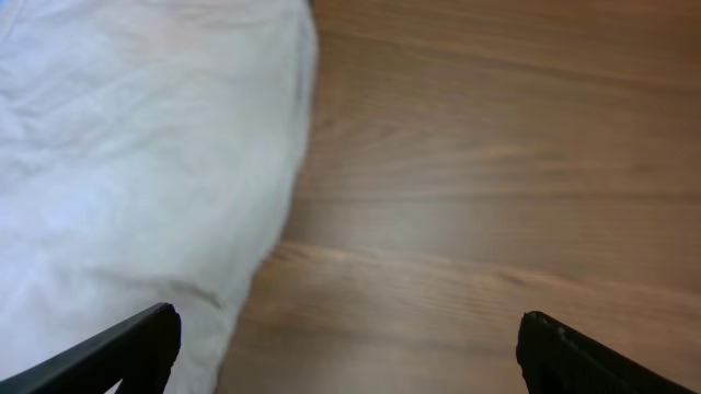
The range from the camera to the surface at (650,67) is 37.4 centimetres.
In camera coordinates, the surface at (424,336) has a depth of 31.6 centimetres.
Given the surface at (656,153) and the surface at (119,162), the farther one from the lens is the surface at (656,153).
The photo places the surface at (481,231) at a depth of 33.4 centimetres.
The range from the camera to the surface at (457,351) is 31.6 centimetres.
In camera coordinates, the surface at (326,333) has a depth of 31.0 centimetres.
